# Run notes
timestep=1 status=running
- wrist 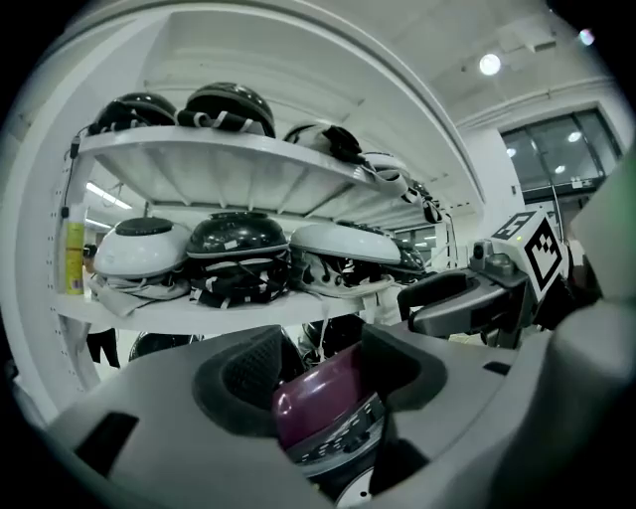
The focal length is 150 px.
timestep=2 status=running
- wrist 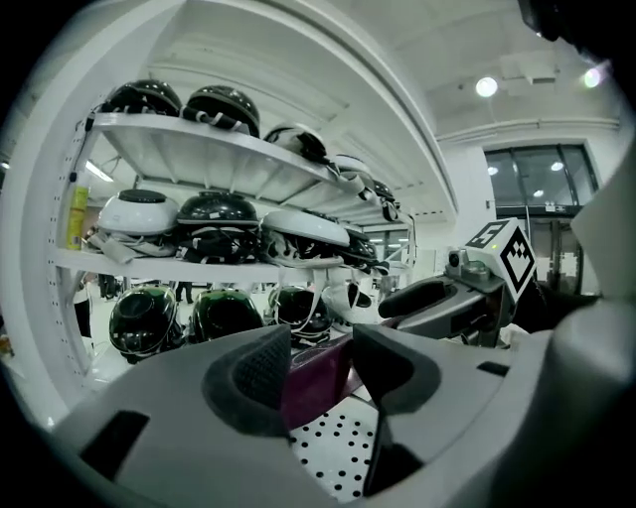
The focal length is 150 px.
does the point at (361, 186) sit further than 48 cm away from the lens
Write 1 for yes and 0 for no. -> 1
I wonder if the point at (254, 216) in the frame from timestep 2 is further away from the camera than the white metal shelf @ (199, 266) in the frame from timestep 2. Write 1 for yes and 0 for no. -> 1
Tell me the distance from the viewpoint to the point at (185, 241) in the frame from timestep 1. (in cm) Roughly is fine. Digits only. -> 33
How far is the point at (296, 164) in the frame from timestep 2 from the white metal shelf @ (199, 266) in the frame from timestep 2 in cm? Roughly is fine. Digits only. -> 46
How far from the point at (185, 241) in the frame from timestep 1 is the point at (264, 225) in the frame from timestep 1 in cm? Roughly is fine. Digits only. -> 23
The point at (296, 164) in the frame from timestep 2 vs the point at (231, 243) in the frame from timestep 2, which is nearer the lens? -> point at (231, 243) in the frame from timestep 2
